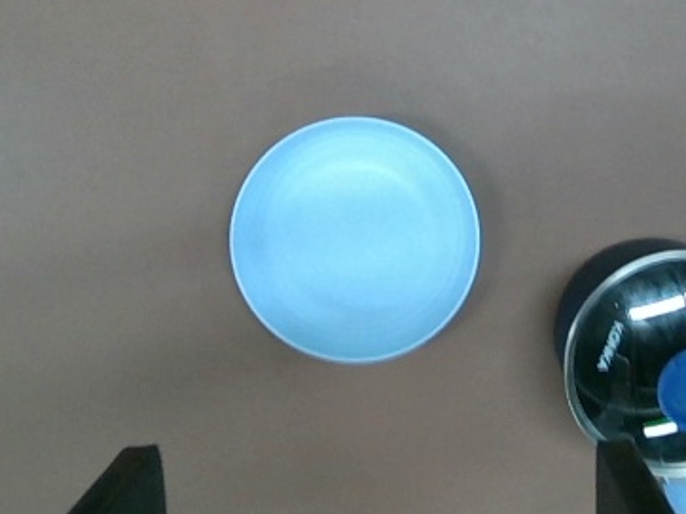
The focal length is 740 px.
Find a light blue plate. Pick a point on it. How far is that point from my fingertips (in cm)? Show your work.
Where the fingertips would meet: pixel (380, 456), depth ≈ 16.4 cm
Light blue plate: pixel (355, 222), depth ≈ 60.9 cm
Forward = object depth - fingertip depth = 60.9 - 16.4 = 44.5 cm
Right of the fingertips ≈ -5.0 cm
Down from the fingertips ≈ -3.2 cm
Straight-line distance = √(forward² + right² + down²) = √(44.5² + (-5.0)² + (-3.2)²) = 44.9 cm
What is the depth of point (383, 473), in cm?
64.0
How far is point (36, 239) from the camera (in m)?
0.618
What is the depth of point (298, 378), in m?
0.631
